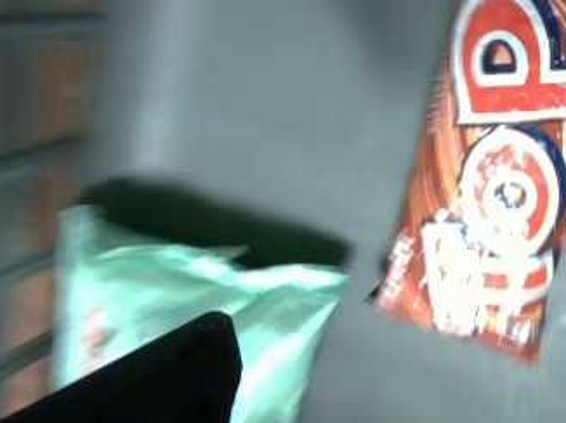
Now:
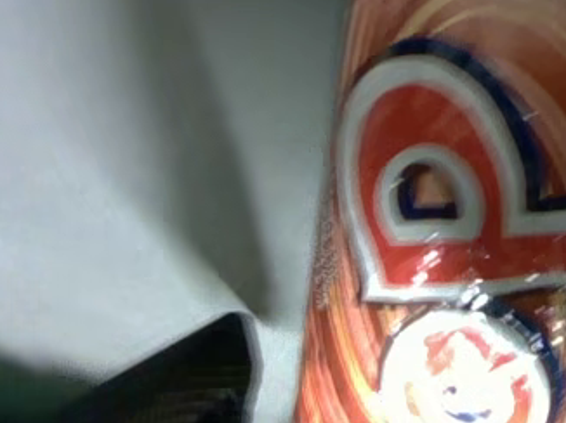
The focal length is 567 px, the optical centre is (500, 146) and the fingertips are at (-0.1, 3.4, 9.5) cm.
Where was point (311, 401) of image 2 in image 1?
[416, 202]
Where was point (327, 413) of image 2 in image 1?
[425, 206]
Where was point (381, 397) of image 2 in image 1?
[460, 188]
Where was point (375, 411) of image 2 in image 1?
[455, 199]
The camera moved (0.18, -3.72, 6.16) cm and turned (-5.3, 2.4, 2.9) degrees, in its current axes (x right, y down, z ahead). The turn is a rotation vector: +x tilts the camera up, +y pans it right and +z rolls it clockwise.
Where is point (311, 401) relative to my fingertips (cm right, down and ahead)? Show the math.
Same point in image 1: (416, 202)
Lens distortion: small
With the camera's turn undone = (416, 202) rotated by (5.3, -2.4, -2.9) degrees = (394, 154)
Parallax in y = 154 - 401 = -247 px
Pixels from centre = 154 - 146 = 8 px
Depth = (focal length * move down - pixels from centre * move ahead) / parallax = (567 * (-3.72) - 8 * 6.16) / (-247) = (-2109.24 - 49.28) / (-247) = -2158.52 / (-247) = 8.7 cm
Right of the camera = (x - centre x) * depth / focal length = (311 - 500) * 8.7 / 567 = -2.9 cm
Down from the camera = (y - centre y) * depth / focal length = (401 - 146) * 8.7 / 567 = 3.9 cm
From the fingertips = (right, down, depth) - fingertips = (-2.9, 3.9, 8.7) - (-0.1, 3.4, 9.5) = (-2.8, 0.5, -0.8) cm
Between the fingers? maybe
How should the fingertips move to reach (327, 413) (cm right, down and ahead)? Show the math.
Same point in image 1: (425, 206)
Lens distortion: small
With the camera's turn undone = (425, 206) rotated by (5.3, -2.4, -2.9) degrees = (403, 158)
Parallax in y = 158 - 413 = -255 px
Pixels from centre = 158 - 146 = 12 px
Depth = (focal length * move down - pixels from centre * move ahead) / parallax = (567 * (-3.72) - 12 * 6.16) / (-255) = (-2109.24 - 73.92) / (-255) = -2183.16 / (-255) = 8.6 cm
Right of the camera = (x - centre x) * depth / focal length = (327 - 500) * 8.6 / 567 = -2.6 cm
Down from the camera = (y - centre y) * depth / focal length = (413 - 146) * 8.6 / 567 = 4.0 cm
From the fingertips = (right, down, depth) - fingertips = (-2.6, 4.0, 8.6) - (-0.1, 3.4, 9.5) = (-2.5, 0.6, -0.9) cm
Between the fingers? maybe
